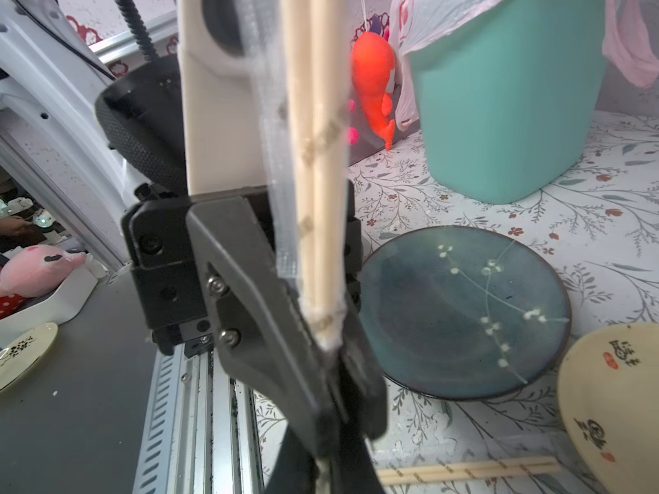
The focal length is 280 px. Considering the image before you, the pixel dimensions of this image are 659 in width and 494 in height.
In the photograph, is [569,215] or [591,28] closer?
[591,28]

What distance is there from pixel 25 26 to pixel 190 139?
232 mm

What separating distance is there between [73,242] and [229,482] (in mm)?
683

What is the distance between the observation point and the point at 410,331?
0.311 meters

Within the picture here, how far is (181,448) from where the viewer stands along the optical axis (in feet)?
0.993

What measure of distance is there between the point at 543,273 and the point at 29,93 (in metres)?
0.515

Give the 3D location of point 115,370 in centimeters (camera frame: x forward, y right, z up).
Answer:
(42.3, -32.8, -17.6)

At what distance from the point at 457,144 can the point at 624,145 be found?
0.259m

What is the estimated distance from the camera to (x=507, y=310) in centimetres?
29.1

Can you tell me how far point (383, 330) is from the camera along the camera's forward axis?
0.316 meters

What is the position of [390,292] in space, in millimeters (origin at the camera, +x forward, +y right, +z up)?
(351, 75, -52)

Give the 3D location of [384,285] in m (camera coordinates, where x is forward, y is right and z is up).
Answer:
(0.358, 0.069, -0.045)

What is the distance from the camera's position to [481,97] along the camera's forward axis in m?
0.336

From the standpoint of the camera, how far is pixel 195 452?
29.6cm

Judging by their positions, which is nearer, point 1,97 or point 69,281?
point 1,97

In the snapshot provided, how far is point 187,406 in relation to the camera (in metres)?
0.338

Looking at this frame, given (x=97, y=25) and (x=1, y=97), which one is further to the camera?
(x=97, y=25)

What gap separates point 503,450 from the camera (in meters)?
0.223

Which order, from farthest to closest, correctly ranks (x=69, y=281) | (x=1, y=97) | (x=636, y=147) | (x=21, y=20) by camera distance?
(x=69, y=281) > (x=636, y=147) > (x=1, y=97) > (x=21, y=20)

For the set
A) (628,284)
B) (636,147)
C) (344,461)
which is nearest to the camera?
(344,461)

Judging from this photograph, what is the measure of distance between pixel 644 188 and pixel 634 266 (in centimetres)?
14.0

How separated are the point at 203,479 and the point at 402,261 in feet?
1.021

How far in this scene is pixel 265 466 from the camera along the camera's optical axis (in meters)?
0.267
